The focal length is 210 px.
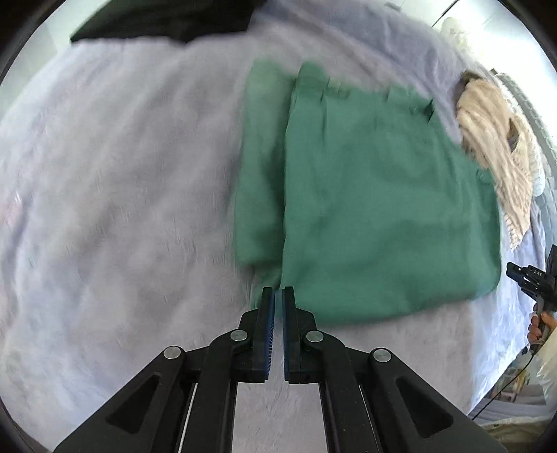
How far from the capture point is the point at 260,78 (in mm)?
198

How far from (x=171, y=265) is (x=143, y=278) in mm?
27

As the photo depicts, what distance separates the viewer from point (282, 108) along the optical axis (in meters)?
0.187

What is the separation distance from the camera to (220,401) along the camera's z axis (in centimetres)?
4.3

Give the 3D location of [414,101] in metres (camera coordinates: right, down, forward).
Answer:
(0.246, -0.241, 0.270)

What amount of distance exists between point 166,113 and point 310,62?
0.222 m

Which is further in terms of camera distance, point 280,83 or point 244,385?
point 280,83

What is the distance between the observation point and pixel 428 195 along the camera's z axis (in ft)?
0.759

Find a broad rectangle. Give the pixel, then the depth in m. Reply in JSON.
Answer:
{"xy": [366, 208], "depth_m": 0.198}

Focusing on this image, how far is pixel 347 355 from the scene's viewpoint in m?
0.062

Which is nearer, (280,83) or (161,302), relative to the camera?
(161,302)

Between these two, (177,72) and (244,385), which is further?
(177,72)

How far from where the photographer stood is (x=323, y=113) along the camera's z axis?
0.198m

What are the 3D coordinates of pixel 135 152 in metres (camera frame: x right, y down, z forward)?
(-0.133, -0.077, 0.156)

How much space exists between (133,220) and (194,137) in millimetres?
94

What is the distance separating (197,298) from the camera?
150 millimetres

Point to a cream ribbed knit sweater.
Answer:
[494, 146]

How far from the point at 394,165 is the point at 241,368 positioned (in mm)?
257

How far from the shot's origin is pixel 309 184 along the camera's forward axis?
17.6 cm
